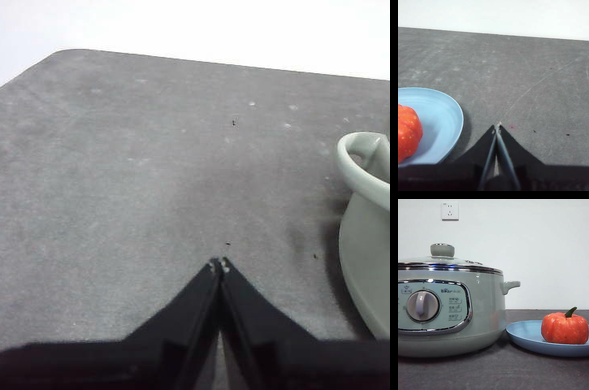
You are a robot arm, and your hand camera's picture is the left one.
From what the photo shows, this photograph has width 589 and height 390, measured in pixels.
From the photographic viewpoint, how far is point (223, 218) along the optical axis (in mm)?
337

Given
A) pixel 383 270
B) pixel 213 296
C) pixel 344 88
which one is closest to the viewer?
pixel 213 296

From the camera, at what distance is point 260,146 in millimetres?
450

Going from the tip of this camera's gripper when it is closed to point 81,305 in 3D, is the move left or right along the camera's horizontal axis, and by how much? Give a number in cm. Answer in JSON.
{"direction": "left", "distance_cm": 8.5}

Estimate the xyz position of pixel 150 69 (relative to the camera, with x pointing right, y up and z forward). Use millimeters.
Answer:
(-78, 222, 660)

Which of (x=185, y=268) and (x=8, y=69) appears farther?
(x=8, y=69)

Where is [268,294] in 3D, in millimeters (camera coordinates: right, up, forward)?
(54, -73, 269)

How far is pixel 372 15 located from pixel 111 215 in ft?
2.002

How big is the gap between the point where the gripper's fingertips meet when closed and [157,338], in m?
0.055

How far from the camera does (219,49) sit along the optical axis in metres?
0.706

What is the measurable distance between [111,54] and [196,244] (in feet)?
1.765

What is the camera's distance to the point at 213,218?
1.103ft

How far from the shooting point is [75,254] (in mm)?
295

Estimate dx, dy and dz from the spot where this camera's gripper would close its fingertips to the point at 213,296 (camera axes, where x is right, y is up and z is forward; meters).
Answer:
(-0.003, -0.002, -0.027)

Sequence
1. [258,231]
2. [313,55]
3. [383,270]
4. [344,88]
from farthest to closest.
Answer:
[313,55] > [344,88] > [258,231] > [383,270]

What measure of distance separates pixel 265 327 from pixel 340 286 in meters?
0.219

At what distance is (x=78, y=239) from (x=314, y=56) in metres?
0.593

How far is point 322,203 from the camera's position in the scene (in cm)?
36.0

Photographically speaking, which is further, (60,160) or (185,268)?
(60,160)

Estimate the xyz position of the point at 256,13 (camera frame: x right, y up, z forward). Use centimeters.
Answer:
(11.1, 32.9, 66.6)

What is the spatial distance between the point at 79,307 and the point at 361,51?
2.234 ft

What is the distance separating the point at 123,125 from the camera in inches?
18.75

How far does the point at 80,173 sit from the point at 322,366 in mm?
363

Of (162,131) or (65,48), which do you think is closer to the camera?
(162,131)

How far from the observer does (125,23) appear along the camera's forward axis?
2.284 ft

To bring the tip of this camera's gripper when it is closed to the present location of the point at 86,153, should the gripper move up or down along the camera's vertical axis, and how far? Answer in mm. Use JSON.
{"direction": "up", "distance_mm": 73}

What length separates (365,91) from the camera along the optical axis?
24.48 inches
